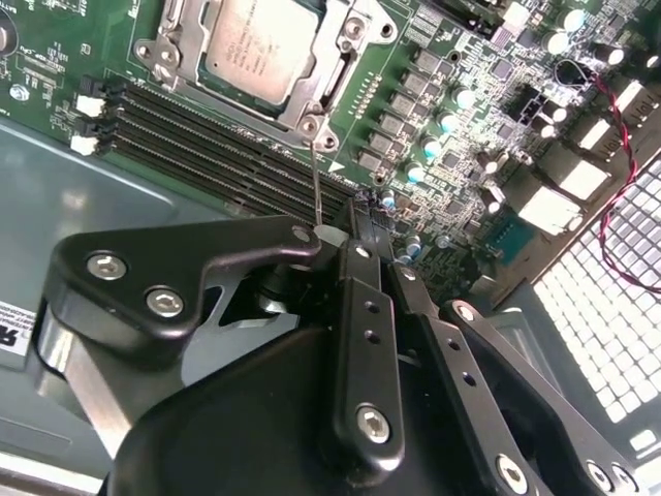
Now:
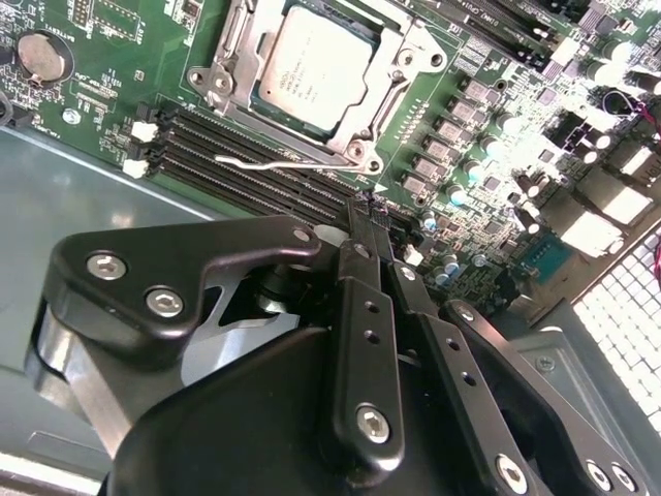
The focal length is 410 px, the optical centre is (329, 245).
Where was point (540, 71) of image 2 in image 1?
[489, 39]
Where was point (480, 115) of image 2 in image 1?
[434, 88]
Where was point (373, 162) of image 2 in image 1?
[328, 139]
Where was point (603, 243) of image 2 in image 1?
[563, 220]
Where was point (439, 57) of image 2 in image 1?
[389, 27]
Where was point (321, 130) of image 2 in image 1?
[272, 105]
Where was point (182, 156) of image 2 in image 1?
[134, 134]
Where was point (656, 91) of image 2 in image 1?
[610, 61]
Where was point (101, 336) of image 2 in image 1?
on the gripper
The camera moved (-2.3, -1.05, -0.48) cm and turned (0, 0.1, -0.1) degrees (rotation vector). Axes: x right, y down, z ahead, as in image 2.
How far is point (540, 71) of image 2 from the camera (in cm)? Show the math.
In image 1: (489, 39)
Lens distortion: small
Without the rotation = (489, 39) rotated by (0, -0.1, 0.1) degrees = (489, 39)
Parallax in x = 489 - 540 = -51 px
Pixels from centre = 489 - 329 = 160 px
Depth = (focal length · move right - pixels from centre · move ahead) / parallax = (410 · (-2.3) - 160 · (-0.48)) / (-51) = (-943 - (-76.8)) / (-51) = -866.2 / (-51) = 17.0 cm
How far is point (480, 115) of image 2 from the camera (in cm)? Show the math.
In image 1: (434, 88)
Lens distortion: small
Without the rotation = (434, 88) rotated by (0, -0.1, 0.1) degrees = (434, 88)
Parallax in x = 434 - 480 = -46 px
Pixels from centre = 434 - 329 = 105 px
Depth = (focal length · move right - pixels from centre · move ahead) / parallax = (410 · (-2.3) - 105 · (-0.48)) / (-46) = (-943 - (-50.4)) / (-46) = -892.6 / (-46) = 19.4 cm
